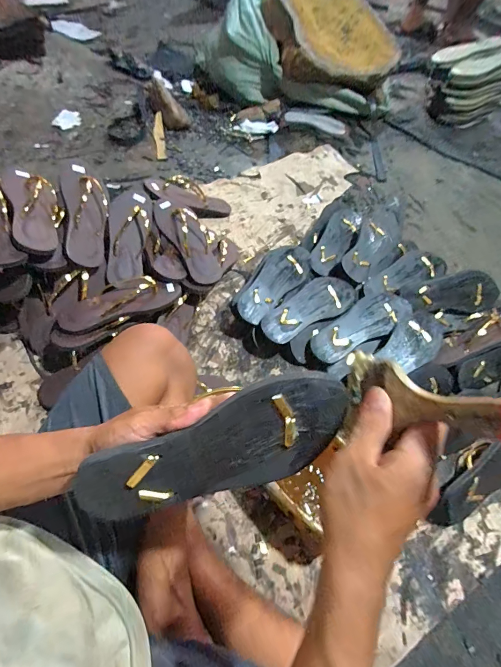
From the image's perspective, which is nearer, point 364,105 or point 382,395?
point 382,395

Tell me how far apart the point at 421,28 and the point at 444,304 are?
1812 millimetres

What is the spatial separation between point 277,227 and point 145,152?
506 millimetres

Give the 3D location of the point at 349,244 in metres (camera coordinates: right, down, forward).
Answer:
(0.238, -0.215, 0.852)

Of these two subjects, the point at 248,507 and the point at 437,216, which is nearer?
the point at 248,507

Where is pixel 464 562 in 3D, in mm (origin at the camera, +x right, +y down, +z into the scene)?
(343, 368, 566)

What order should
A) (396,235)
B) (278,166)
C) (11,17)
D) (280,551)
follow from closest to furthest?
(280,551), (396,235), (278,166), (11,17)

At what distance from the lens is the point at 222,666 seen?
363mm

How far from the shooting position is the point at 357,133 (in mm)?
1241

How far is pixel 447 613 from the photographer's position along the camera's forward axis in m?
0.53

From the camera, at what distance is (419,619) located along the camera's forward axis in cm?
53.1

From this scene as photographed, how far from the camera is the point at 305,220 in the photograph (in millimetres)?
978

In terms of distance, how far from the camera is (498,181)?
45.41 inches

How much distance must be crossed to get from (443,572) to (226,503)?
1.181ft

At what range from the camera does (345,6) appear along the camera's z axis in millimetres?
1231

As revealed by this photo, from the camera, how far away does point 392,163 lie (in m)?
1.18

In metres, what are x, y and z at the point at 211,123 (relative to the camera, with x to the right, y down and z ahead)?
(-0.132, -0.712, 1.196)

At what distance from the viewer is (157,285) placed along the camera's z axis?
2.352 feet

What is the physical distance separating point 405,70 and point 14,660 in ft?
6.83

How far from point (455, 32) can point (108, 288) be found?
2112mm

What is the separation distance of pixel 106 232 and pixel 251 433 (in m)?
0.61

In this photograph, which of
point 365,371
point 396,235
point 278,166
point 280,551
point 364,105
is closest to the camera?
point 365,371

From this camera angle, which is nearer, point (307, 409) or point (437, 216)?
point (307, 409)
